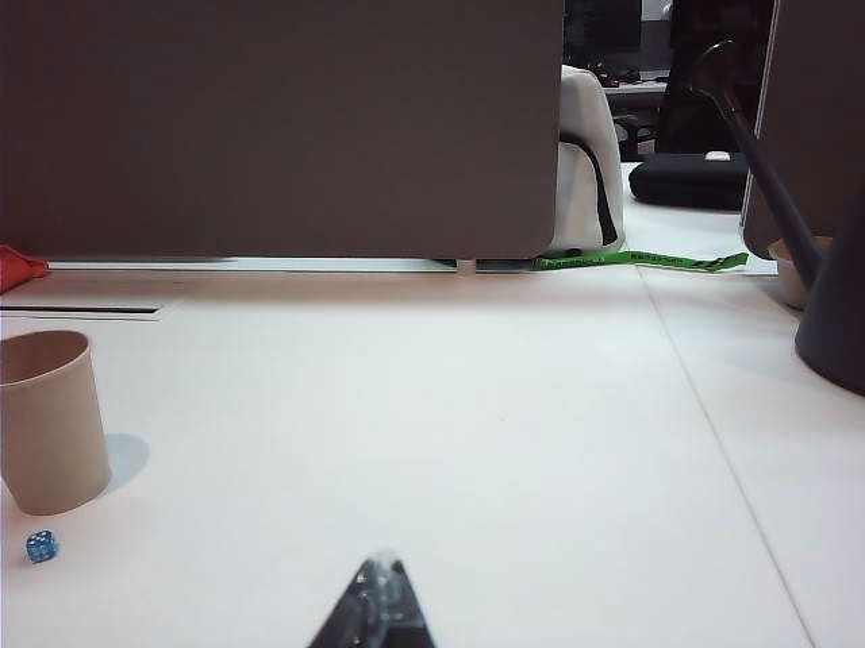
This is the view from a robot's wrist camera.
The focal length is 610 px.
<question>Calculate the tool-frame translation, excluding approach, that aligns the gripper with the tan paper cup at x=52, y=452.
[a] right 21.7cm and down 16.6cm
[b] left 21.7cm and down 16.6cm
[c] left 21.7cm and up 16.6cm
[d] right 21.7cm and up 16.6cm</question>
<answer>b</answer>
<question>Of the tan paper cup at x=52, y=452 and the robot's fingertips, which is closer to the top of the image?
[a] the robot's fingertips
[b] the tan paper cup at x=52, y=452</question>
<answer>b</answer>
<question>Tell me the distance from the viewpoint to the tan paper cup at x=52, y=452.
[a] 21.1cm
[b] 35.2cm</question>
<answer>b</answer>
